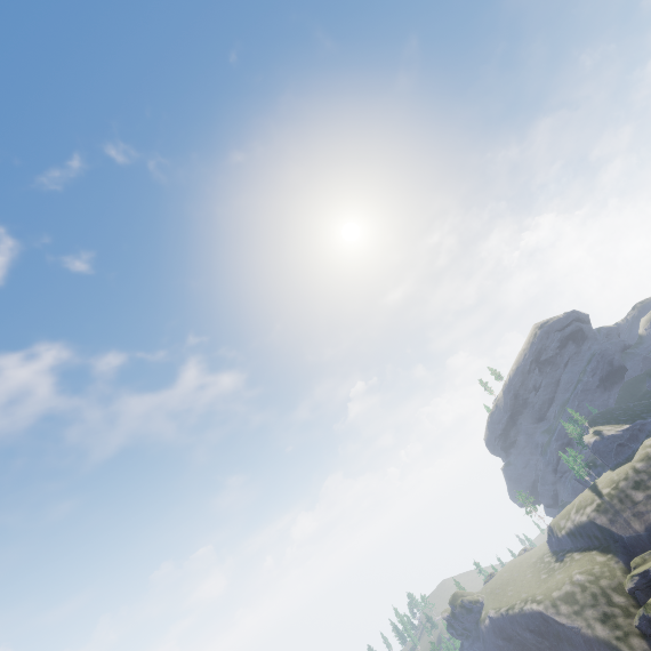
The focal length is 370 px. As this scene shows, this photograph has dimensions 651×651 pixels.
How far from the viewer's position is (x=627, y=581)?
68135mm

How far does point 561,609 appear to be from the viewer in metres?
74.6

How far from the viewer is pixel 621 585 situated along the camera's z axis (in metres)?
71.2

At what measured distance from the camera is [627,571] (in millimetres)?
73094

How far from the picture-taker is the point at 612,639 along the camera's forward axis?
6477cm

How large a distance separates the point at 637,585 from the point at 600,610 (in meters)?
9.15

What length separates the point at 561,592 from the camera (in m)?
77.4

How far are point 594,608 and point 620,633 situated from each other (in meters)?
5.73

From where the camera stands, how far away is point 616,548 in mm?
78028

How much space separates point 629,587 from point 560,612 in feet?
49.0

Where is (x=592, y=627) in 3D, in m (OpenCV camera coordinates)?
(50.80, 56.78, 68.19)

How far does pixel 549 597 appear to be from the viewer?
256ft

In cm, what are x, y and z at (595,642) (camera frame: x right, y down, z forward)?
(5018, 5812, 6654)

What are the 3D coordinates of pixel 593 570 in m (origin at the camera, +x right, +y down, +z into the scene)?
(57.81, 52.14, 77.12)

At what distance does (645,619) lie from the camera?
201ft
